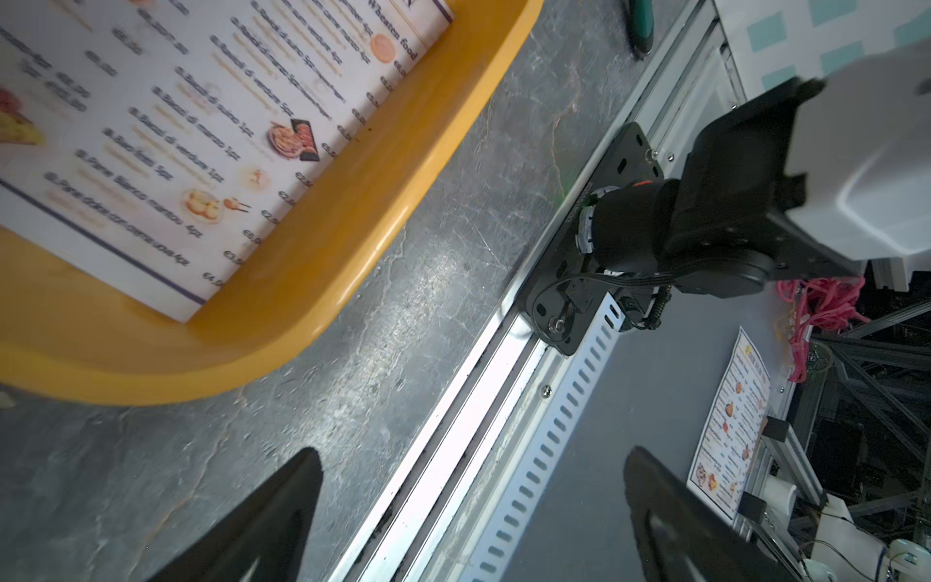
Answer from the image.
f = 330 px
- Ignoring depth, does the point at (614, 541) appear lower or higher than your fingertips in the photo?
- Lower
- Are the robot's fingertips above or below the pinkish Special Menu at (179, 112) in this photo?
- Below
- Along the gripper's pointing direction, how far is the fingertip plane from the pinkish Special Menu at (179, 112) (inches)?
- Around 3.6 in
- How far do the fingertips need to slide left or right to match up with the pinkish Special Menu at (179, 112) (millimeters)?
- Left 124 mm
